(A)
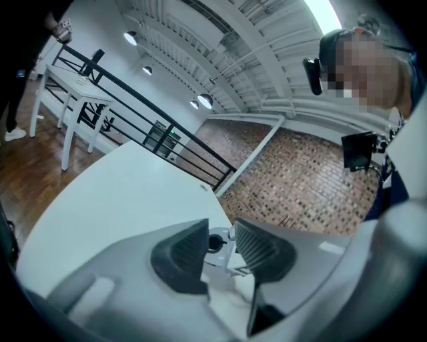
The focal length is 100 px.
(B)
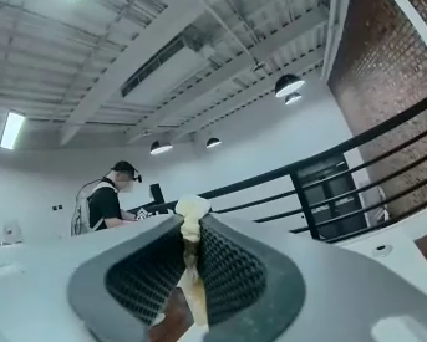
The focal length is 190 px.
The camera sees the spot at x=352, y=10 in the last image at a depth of 142.3 cm.
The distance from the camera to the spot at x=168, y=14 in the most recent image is 138.8 cm.
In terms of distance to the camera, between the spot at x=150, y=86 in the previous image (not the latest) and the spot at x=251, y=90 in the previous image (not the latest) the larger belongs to the spot at x=150, y=86 in the previous image (not the latest).
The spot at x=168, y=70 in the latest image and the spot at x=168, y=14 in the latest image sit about 75.5 cm from each other.
